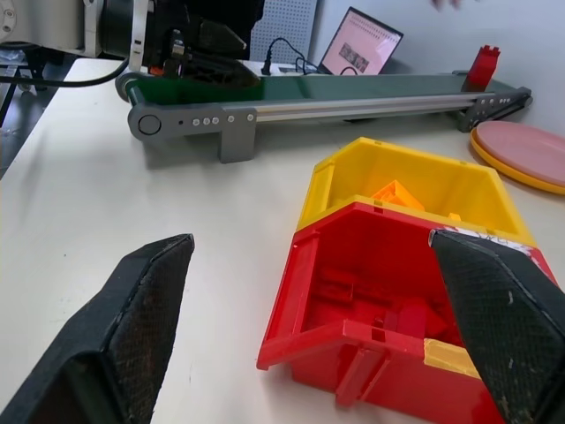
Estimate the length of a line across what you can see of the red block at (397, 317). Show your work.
Real size ≈ 12.1 cm
Endpoints: (377, 403), (422, 220)
Size in pixels = sqrt((422 - 377)^2 + (403 - 220)^2) = 188 px
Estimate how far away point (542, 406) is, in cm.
6.1
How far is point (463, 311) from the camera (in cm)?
8.5
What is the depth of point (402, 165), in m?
0.336
